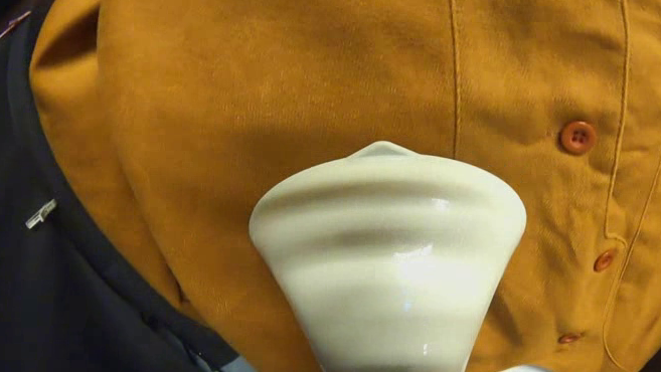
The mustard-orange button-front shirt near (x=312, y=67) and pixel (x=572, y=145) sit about 10.5 cm from each other.
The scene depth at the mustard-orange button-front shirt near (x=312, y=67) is 11.2 cm.
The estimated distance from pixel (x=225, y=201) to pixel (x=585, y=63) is 15.6 cm.
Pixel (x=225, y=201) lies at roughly 13.0 cm from the camera.
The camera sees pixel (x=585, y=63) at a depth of 9.3 cm.
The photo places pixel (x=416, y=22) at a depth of 10.0 cm.
